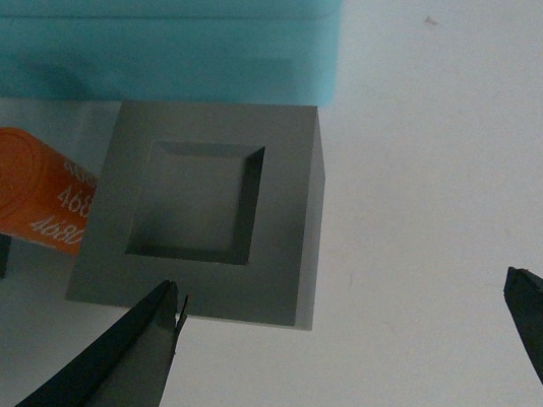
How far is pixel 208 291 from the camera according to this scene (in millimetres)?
153

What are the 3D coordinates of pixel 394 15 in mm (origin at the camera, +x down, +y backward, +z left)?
(-136, -284, -89)

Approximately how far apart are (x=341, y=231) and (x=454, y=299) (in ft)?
0.235

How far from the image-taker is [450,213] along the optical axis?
0.758 ft

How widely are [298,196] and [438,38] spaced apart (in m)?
0.192

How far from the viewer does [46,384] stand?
2.78 inches

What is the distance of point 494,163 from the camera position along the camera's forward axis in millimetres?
237

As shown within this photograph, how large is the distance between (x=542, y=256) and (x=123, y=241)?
0.216 metres

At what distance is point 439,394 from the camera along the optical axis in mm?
203

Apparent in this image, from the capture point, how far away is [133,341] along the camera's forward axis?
3.12 inches

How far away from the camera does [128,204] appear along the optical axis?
6.78 inches

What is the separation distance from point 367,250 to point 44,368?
0.197 meters

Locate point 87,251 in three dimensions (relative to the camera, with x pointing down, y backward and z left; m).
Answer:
(0.020, -0.170, 0.075)

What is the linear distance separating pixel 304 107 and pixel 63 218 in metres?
0.128

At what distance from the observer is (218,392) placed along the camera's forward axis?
220 mm

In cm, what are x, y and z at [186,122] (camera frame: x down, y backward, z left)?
(-3.6, -18.0, 3.7)

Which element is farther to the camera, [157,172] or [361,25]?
[361,25]

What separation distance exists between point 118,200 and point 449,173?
185 millimetres

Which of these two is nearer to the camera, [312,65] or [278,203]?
[278,203]

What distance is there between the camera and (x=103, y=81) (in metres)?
0.258

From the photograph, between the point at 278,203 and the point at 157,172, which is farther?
the point at 157,172

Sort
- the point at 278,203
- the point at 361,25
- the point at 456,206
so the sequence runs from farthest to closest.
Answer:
the point at 361,25 → the point at 456,206 → the point at 278,203

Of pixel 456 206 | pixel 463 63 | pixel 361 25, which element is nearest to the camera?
pixel 456 206
